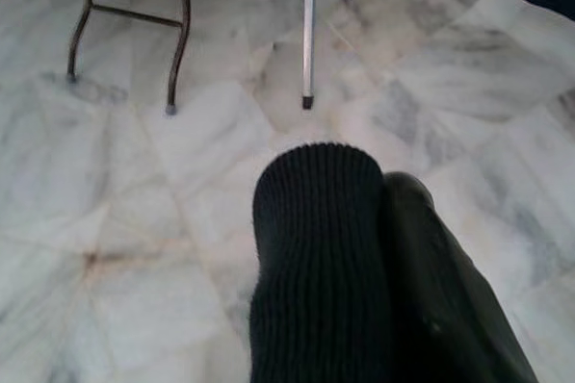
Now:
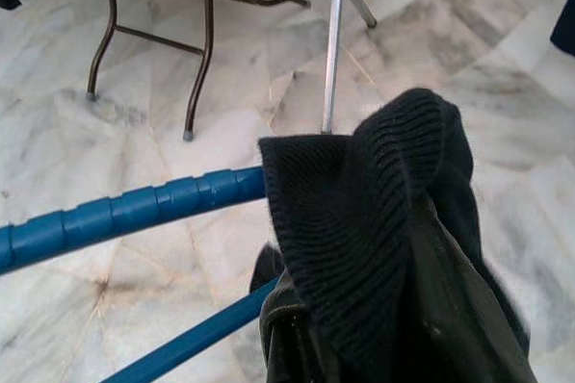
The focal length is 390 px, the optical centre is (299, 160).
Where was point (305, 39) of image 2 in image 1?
[284, 11]
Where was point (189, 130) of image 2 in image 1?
[171, 104]
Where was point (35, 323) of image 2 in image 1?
[24, 299]
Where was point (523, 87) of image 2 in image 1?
[499, 43]
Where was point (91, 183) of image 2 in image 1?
[76, 161]
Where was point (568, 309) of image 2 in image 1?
[549, 247]
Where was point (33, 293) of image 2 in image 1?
[21, 270]
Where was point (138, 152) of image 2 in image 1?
[121, 128]
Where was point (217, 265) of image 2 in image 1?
[204, 230]
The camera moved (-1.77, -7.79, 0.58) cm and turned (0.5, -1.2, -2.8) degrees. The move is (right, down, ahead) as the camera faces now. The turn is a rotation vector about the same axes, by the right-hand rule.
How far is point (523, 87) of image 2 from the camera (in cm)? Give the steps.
Same point in image 1: (499, 43)
Lens distortion: small
With the camera's turn undone = (499, 43) rotated by (-0.5, 1.2, 2.8) degrees = (514, 56)
Parallax in y = 56 − 87 = -31 px
Pixels from centre = 56 − 160 = -104 px
Depth = (focal length × move down − pixels from centre × move ahead) ÷ parallax = (390 × (-7.79) − (-104) × 0.58) ÷ (-31) = (-3038.1 − (-60.32)) ÷ (-31) = -2977.78 ÷ (-31) = 96.1 cm
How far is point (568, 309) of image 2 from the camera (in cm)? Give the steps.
Same point in image 1: (549, 247)
Lens distortion: small
With the camera's turn undone = (549, 247) rotated by (-0.5, 1.2, 2.8) degrees = (556, 264)
Parallax in y = 264 − 309 = -45 px
Pixels from centre = 264 − 160 = 104 px
Depth = (focal length × move down − pixels from centre × move ahead) ÷ parallax = (390 × (-7.79) − 104 × 0.58) ÷ (-45) = (-3038.1 − 60.32) ÷ (-45) = -3098.42 ÷ (-45) = 68.9 cm
